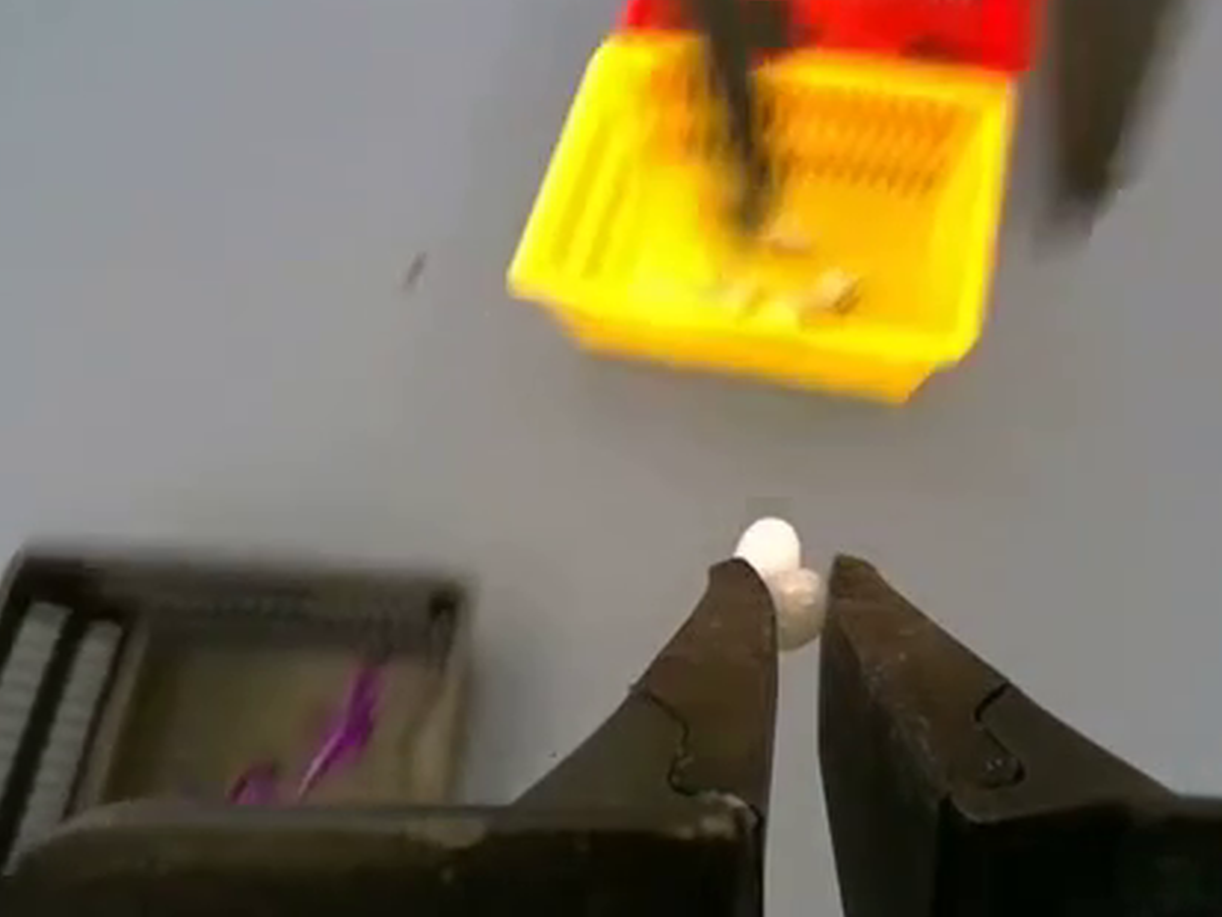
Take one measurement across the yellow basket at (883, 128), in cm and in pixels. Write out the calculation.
Physical span ≈ 15.4 cm
Opposite edges: (545, 176), (993, 244)
Span in pixels = √((993 − 545)² + (244 − 176)²) = 453 px
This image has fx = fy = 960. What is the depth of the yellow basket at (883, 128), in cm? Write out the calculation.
Distance from the camera = focal length × physical span ÷ span in pixels = 960 × 15.4 ÷ 453 = 32.6 cm
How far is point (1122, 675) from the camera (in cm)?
31.0
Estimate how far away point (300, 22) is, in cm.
46.5
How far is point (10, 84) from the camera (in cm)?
46.7
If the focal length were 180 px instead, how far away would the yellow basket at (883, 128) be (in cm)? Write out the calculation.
Distance from the camera = focal length × physical span ÷ span in pixels = 180 × 15.4 ÷ 453 = 6.1 cm
